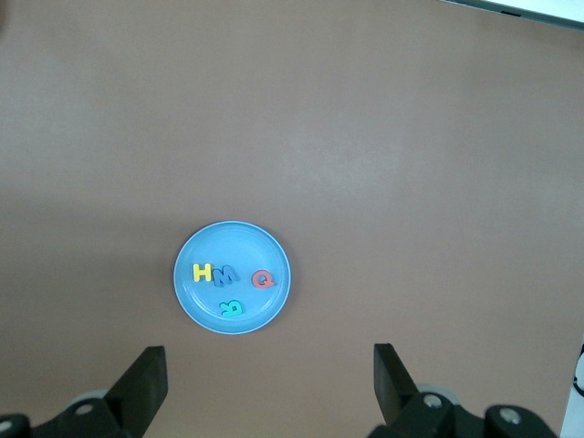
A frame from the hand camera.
Input: What's the blue plate @ (232, 268)'s width?
Output: 19.8 centimetres.
